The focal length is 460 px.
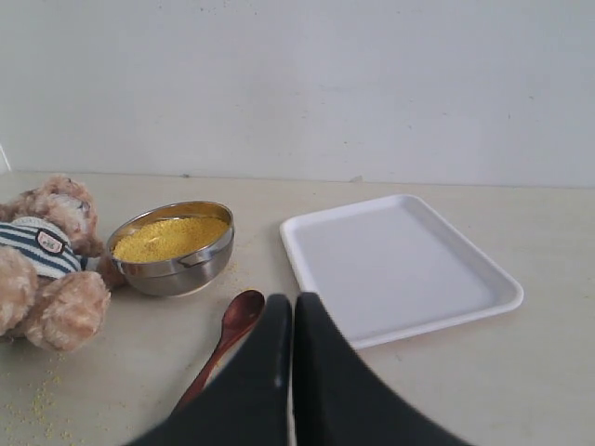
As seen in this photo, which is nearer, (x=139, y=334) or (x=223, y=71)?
(x=139, y=334)

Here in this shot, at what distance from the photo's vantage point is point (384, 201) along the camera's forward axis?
2.076 ft

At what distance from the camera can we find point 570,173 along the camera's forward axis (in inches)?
23.63

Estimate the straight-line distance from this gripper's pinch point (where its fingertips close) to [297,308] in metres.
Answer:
0.02

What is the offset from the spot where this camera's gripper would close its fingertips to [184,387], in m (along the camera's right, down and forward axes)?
(-0.094, 0.124, 0.271)

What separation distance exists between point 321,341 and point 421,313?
14.43 inches

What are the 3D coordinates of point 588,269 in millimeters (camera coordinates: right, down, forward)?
(288, 65, 455)

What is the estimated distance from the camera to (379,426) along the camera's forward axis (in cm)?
6.4

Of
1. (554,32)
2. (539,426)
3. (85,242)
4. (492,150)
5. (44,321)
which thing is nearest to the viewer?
(539,426)

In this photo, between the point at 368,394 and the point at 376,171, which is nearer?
the point at 368,394

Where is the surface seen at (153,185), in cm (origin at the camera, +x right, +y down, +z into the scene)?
(-25.8, -3.4, 83.4)

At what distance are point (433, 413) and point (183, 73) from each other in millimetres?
598

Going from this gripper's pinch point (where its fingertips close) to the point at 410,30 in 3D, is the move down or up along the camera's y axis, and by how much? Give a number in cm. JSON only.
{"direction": "up", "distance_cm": 25.1}

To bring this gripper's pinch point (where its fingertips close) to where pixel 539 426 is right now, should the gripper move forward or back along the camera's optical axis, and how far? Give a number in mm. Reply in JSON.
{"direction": "forward", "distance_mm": 195}

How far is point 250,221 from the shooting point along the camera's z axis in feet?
2.14

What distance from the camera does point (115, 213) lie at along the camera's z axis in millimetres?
743

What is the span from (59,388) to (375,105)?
0.50 m

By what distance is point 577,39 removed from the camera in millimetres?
523

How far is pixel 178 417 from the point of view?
66 mm

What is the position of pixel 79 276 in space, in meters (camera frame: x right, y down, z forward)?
(-0.195, 0.065, 0.416)

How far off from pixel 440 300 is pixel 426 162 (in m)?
0.27

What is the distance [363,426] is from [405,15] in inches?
23.16

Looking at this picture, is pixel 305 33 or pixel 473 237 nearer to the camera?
pixel 473 237

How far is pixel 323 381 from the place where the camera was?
0.08m

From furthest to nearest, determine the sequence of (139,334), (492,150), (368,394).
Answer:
(492,150) → (139,334) → (368,394)

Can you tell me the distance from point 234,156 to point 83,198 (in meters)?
0.31

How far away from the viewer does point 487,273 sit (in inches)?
18.34
